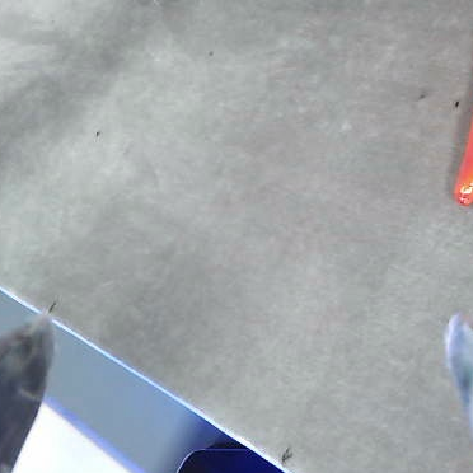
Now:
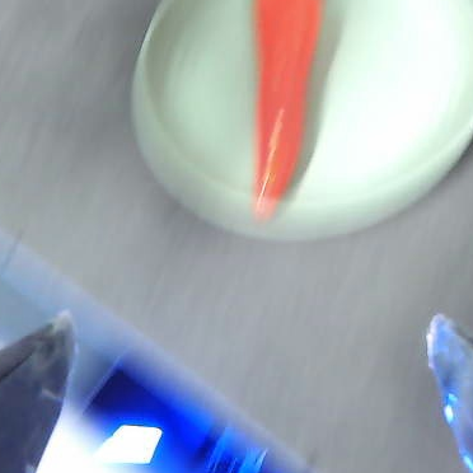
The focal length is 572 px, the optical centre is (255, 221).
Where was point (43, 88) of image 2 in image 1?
[69, 186]
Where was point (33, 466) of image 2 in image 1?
on the gripper
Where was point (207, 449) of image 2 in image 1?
on the gripper
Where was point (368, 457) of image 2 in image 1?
on the gripper
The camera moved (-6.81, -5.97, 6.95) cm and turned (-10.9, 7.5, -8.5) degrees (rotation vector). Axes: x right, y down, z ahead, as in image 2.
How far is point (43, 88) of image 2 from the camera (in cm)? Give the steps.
Match in image 1: (69, 186)
Lens distortion: small
Corrected for the turn = (69, 186) rotated by (10.9, -7.5, 8.5) degrees = (-10, 33)
Disparity in y = 33 − 88 = -55 px
Pixels from centre = 33 − 221 = -188 px
Depth = (focal length × move down − pixels from centre × move ahead) ÷ disparity = (572 × (-5.97) − (-188) × 6.95) ÷ (-55) = (-3414.84 − (-1306.6)) ÷ (-55) = -2108.24 ÷ (-55) = 38.3 cm
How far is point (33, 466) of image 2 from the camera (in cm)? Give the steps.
Match in image 1: it moves with the camera, so can't triangulate
Depth ≈ 5.5 cm
